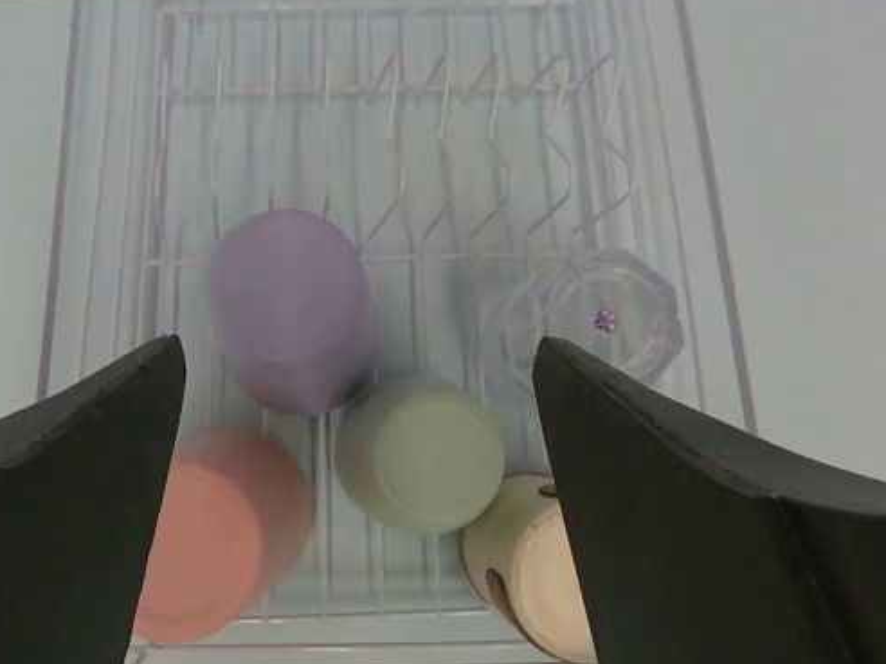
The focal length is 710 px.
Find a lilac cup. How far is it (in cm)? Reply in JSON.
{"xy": [289, 296], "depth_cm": 26.2}
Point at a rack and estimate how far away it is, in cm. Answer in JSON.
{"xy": [440, 83], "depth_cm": 45.7}
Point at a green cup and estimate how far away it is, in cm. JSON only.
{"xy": [416, 443], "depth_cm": 27.5}
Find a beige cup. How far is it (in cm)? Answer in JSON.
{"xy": [517, 551], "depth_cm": 28.8}
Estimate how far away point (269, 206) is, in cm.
43.6
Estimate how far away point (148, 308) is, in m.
0.421
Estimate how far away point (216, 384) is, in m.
0.408
